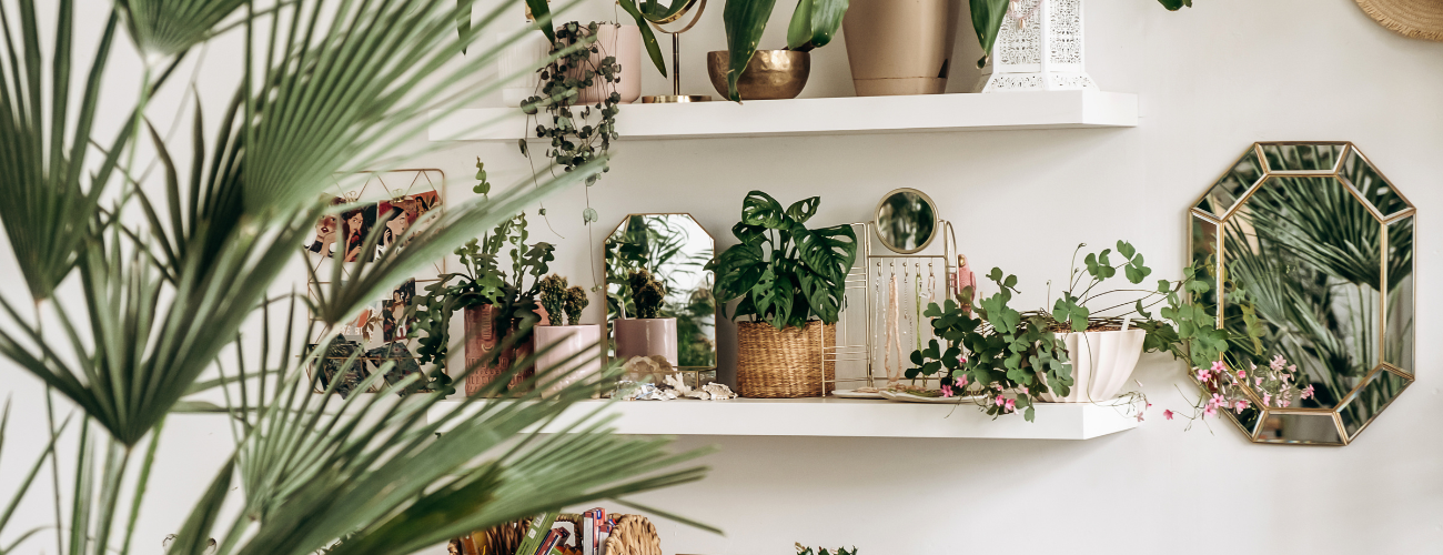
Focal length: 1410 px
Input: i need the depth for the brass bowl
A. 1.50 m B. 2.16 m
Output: B
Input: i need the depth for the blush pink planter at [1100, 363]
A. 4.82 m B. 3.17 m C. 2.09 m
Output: C
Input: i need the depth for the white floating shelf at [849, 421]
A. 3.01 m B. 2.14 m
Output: B
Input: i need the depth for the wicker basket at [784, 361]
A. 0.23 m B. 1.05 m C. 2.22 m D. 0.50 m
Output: C
